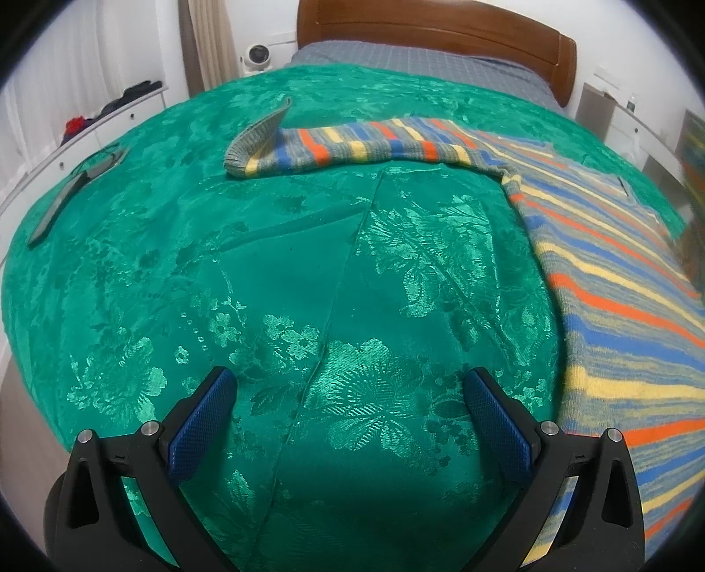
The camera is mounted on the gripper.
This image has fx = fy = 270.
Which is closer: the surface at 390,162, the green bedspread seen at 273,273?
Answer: green bedspread seen at 273,273
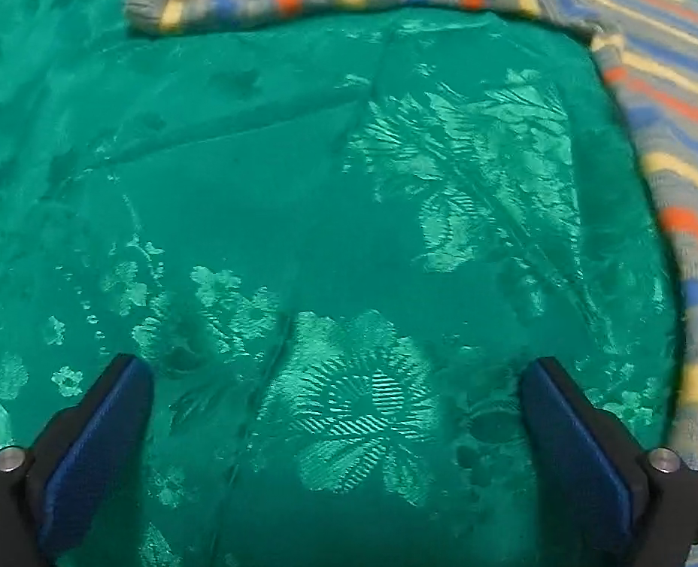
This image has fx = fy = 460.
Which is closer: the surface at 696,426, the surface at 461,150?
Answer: surface at 696,426
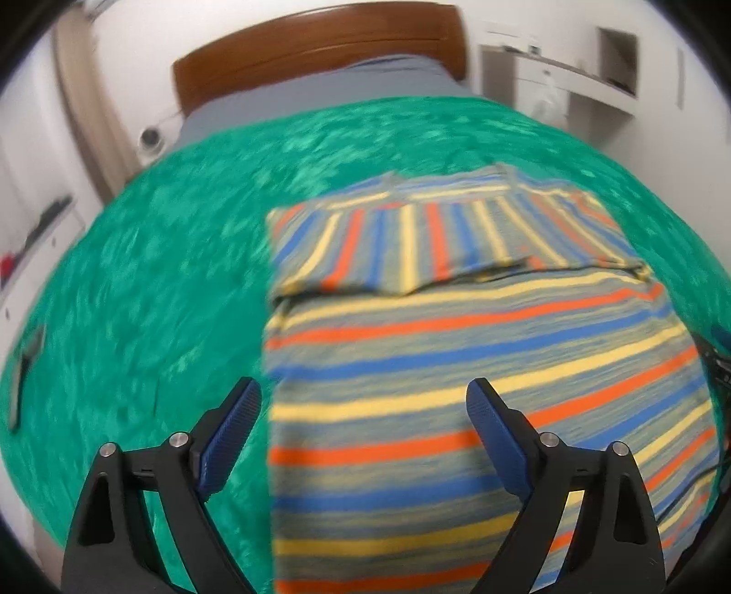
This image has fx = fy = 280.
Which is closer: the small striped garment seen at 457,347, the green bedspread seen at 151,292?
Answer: small striped garment
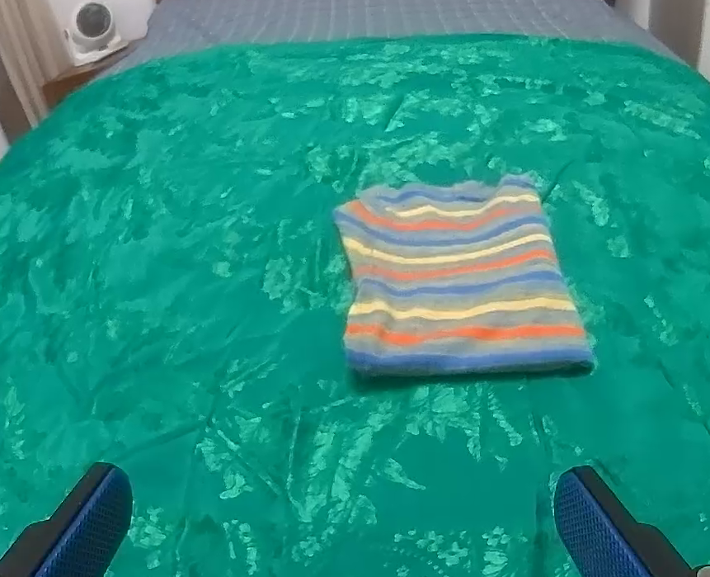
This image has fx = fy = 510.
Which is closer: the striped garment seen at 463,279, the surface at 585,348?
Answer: surface at 585,348
